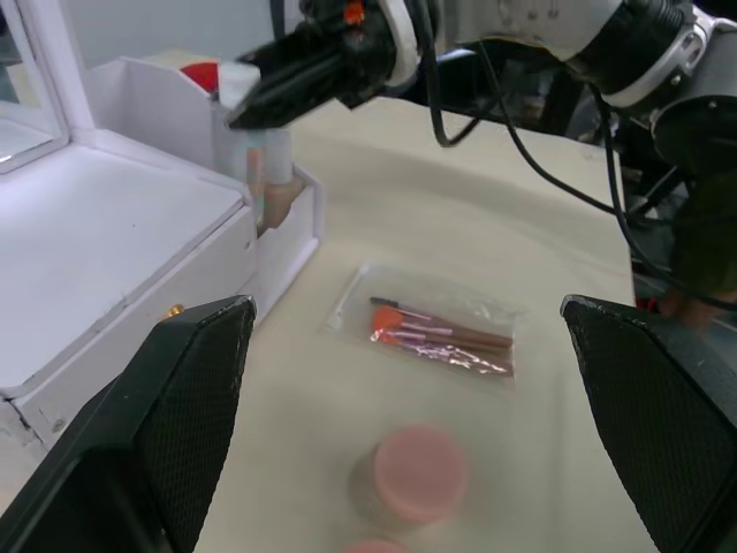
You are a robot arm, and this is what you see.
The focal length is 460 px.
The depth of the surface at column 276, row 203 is 34.8cm.
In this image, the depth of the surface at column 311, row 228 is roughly 40.4cm.
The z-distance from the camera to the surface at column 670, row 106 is 27.3cm.
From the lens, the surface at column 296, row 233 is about 38.0cm away.
